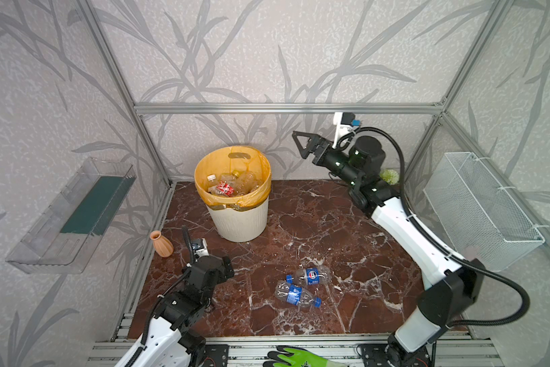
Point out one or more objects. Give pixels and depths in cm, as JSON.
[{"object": "Pepsi bottle blue cap", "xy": [308, 276], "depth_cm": 86.2}, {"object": "terracotta ribbed vase", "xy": [161, 245], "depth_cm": 90.6}, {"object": "white ribbed trash bin", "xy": [239, 226], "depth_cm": 90.5}]
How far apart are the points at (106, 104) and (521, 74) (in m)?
1.261
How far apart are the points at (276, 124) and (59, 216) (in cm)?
78.1
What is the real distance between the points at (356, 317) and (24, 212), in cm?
95.7
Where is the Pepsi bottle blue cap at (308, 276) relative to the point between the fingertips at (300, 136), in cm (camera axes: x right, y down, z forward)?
4.7, 43.5, 18.6
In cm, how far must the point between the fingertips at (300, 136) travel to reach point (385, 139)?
21.7
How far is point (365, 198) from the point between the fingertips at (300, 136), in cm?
24.9
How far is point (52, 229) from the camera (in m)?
0.634
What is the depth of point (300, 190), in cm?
119.4
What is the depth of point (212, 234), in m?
1.041
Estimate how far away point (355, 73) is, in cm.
88.4
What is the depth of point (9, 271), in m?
0.537
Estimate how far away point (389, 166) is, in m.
1.218
